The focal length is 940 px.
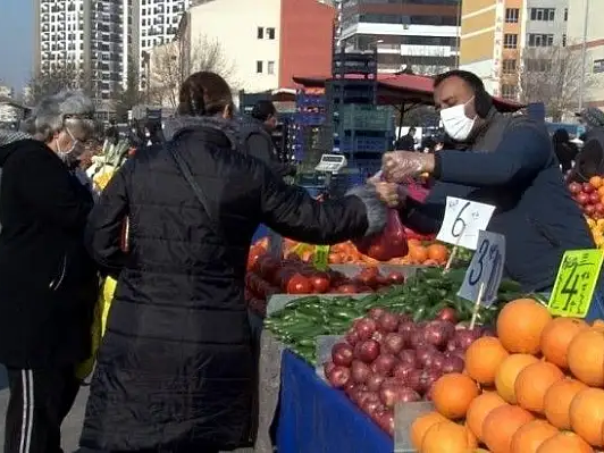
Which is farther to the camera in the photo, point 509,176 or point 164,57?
point 164,57

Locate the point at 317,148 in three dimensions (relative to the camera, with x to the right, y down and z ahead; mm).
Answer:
(252, -1286, 15420)

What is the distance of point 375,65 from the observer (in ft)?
47.2

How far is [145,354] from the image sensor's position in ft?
10.2

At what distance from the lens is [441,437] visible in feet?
8.44

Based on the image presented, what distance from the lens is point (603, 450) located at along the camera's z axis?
2228 millimetres

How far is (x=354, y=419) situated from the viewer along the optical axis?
3.19 metres

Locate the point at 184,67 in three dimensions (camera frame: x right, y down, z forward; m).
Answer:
(-8.25, -11.16, 66.01)

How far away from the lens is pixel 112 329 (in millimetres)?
3218

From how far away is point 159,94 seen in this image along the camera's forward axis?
6853cm

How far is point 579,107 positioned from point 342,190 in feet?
207

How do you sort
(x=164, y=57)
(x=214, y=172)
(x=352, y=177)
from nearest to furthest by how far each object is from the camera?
(x=214, y=172), (x=352, y=177), (x=164, y=57)

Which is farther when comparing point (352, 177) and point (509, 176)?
point (352, 177)

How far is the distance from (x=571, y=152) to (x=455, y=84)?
1222cm

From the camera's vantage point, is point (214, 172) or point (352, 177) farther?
point (352, 177)

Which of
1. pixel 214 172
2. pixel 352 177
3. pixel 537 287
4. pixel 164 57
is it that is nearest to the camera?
pixel 214 172

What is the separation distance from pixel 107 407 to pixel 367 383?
919mm

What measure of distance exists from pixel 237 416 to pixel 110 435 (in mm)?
433

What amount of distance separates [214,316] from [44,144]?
1.28m

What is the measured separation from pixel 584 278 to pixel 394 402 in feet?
2.45

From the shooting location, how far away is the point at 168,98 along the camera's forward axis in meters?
67.6

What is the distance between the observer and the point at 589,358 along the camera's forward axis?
2373 mm

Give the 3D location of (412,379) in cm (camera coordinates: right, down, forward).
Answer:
(38, 53, 325)
